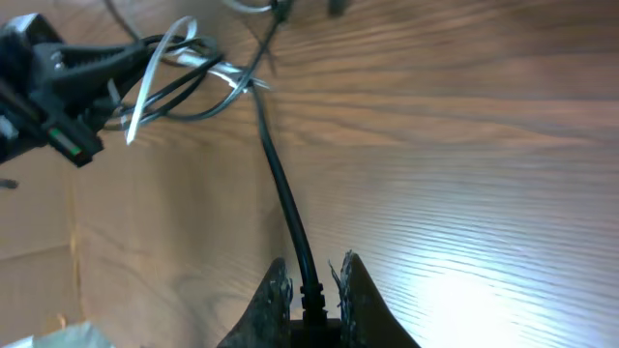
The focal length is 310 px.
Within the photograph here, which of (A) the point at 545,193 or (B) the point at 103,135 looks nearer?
(A) the point at 545,193

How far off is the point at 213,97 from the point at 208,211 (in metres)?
0.144

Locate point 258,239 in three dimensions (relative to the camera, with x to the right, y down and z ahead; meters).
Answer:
(-0.053, 0.074, 0.348)

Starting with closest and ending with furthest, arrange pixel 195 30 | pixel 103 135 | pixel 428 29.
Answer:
pixel 428 29
pixel 195 30
pixel 103 135

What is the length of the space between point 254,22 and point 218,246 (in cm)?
26.6

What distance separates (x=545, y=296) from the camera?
188 millimetres

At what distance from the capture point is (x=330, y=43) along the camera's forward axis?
0.266 meters

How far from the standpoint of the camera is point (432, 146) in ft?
0.726

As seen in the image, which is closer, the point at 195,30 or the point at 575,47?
the point at 575,47

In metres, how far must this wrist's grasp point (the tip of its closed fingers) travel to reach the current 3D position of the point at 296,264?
0.227

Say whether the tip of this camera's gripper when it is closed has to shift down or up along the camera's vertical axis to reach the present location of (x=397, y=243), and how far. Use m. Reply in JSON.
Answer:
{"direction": "down", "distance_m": 0.020}

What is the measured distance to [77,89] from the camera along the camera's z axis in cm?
23.0

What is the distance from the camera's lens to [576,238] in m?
0.176

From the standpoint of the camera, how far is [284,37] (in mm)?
297

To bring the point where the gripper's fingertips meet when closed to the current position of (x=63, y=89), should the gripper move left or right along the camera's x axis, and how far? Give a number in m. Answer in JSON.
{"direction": "left", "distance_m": 0.174}

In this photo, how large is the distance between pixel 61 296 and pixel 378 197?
0.930 m

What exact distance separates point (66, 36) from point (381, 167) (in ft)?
2.645

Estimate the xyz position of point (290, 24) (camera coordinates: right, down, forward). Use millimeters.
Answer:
(-15, -138, 291)

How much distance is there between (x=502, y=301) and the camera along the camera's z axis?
0.202 metres

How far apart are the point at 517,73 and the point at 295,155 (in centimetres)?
18.4

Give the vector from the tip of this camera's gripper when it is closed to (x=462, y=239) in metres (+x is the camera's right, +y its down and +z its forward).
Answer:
(0.108, 0.011, 0.120)

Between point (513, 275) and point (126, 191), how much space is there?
0.588 m

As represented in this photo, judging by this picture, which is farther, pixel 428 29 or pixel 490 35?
pixel 428 29

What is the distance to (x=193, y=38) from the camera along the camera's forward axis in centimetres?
37.4

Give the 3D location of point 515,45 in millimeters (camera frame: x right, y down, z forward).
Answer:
(124, -76, 185)

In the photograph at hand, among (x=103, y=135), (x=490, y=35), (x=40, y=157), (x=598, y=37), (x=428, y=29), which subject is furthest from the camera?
(x=40, y=157)

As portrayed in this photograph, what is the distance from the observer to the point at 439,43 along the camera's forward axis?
0.212m
